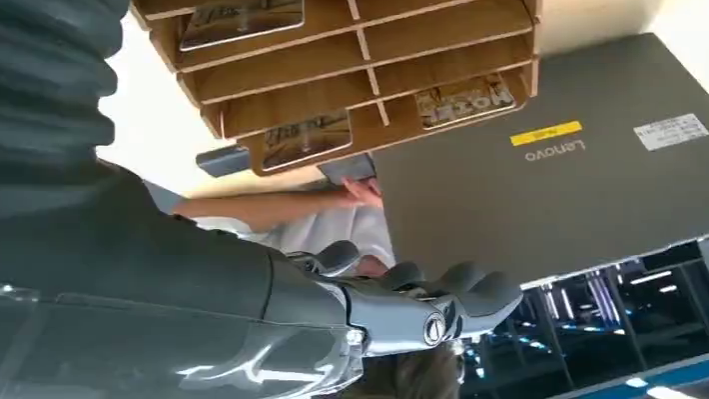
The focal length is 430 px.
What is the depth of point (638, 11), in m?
0.457
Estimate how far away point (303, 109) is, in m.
0.267
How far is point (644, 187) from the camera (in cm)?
38.4
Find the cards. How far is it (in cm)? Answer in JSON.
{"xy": [243, 16], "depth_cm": 19.9}
